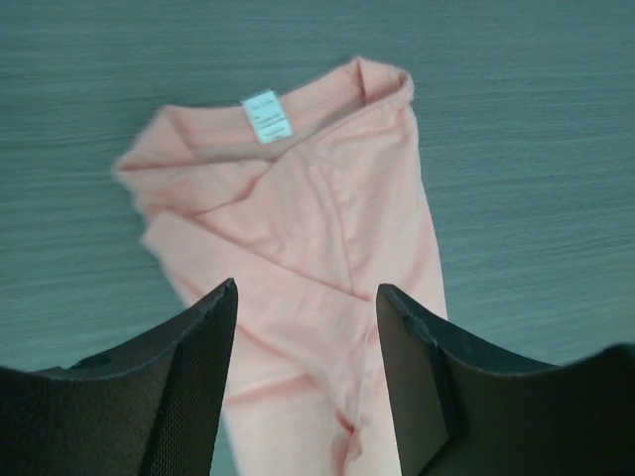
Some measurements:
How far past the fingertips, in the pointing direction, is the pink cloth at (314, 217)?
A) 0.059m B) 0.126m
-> B
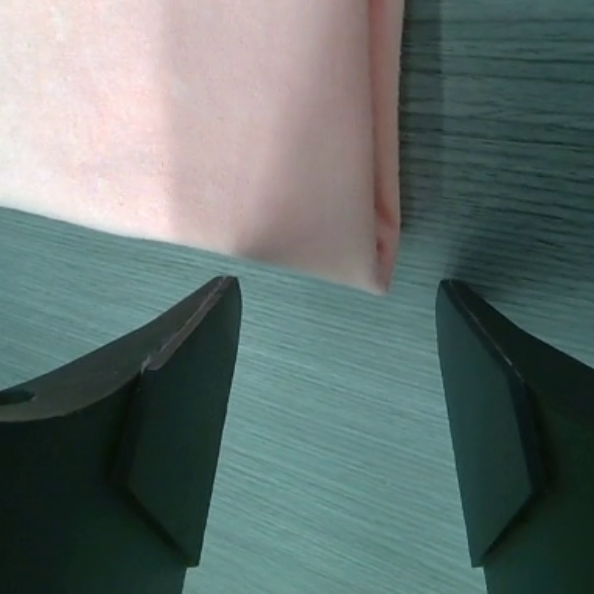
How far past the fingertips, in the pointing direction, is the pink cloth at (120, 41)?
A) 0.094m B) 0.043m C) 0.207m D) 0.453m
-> B
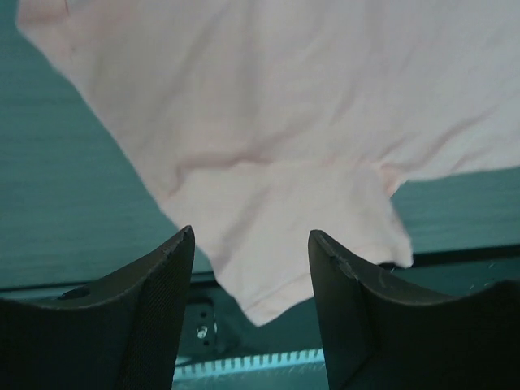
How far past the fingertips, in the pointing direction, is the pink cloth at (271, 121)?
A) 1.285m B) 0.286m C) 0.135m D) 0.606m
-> C
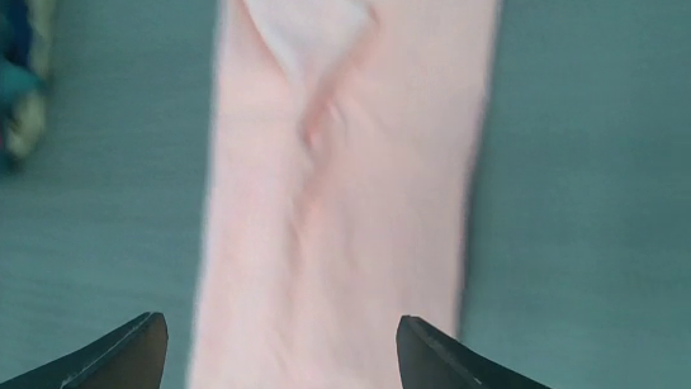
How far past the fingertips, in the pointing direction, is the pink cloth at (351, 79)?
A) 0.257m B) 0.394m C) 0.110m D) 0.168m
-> A
